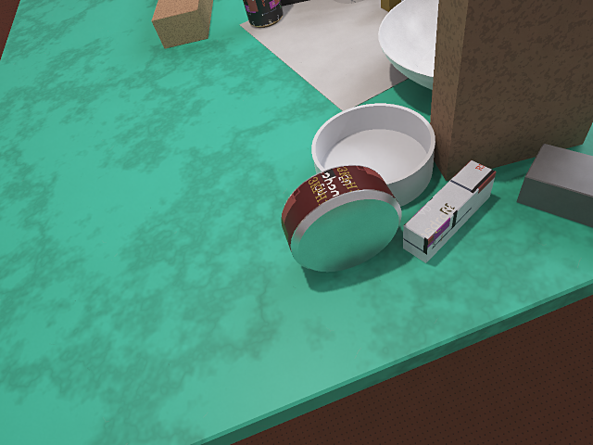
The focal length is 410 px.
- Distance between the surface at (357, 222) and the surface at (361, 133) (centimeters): 16.3
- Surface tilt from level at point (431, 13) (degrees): 48
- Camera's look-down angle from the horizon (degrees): 50
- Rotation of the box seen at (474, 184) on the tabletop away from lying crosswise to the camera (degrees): 43
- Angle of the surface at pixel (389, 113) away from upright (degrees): 0
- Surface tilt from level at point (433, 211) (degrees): 0
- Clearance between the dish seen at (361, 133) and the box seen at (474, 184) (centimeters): 2.4
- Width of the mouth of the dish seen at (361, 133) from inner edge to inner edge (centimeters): 10.1
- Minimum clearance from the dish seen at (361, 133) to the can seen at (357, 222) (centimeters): 1.1
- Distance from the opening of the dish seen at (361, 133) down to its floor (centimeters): 2.9
